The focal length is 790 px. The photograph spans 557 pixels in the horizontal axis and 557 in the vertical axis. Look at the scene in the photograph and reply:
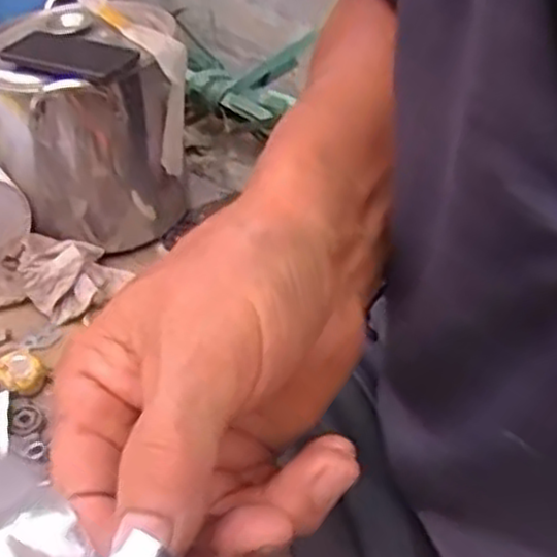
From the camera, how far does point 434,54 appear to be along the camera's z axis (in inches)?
9.17

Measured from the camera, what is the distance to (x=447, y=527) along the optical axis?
0.274 metres

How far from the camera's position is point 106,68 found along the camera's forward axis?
2.991 feet

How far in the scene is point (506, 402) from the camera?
23.2 cm

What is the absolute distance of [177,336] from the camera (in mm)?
195

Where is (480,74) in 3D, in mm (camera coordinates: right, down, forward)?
(47, -47, 207)

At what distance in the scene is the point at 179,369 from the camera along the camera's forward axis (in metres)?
0.191

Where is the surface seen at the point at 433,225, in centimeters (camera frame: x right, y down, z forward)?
(4.4, -1.4, 24.3)

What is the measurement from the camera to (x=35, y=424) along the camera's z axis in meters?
0.864

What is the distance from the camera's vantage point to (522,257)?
0.208 metres

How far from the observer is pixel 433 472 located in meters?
0.272

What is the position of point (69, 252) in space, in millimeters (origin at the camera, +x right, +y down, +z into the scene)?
(-277, -33, 1030)

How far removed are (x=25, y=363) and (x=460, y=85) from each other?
0.791 metres

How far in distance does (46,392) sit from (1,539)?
0.778 metres
